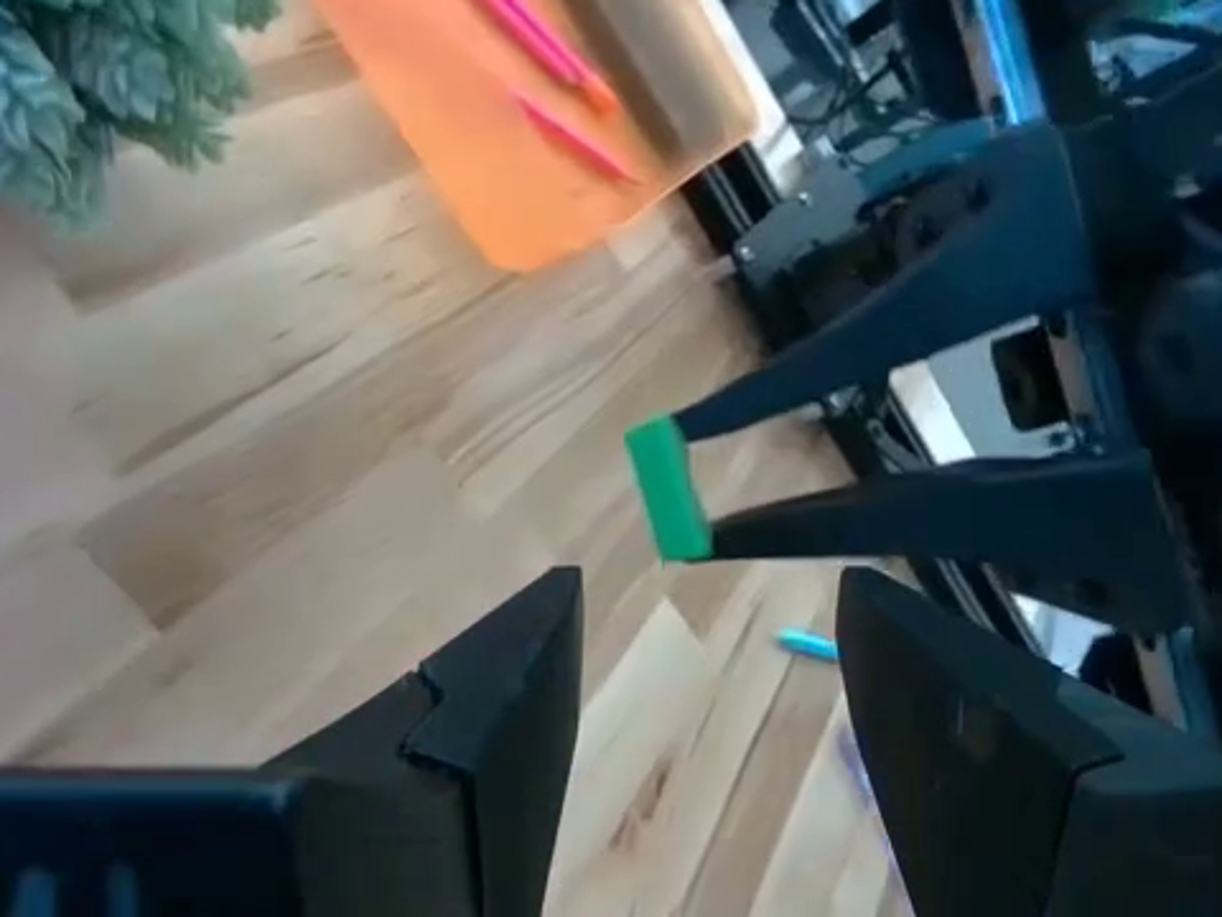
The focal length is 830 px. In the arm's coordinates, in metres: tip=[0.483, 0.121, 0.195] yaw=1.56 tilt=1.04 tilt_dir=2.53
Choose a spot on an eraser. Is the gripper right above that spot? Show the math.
Eraser: pixel (665, 490)
Spot straight below the gripper: (201, 744)
Error right in the image: about 0.001 m
Error up in the image: about 0.022 m
Image right, in the arm's axes = (cos(yaw), sin(yaw)) = (cos(1.56), sin(1.56)) = (0.011, 1.000)
Image up, in the arm's axes = (-sin(yaw), cos(yaw)) = (-1.000, 0.011)
Move = error right * image right + error up * image up = 0.001 * (0.011, 1.000) + 0.022 * (-1.000, 0.011) = (-0.022, 0.001) m
Target = tip + move = (0.483, 0.121) + (-0.022, 0.001) = (0.461, 0.122) m
Length of the move = sqrt((-0.022)^2 + 0.001^2) = 0.022 m
Lined up (within 0.02 m)? 0.022 >= 0.02, so no
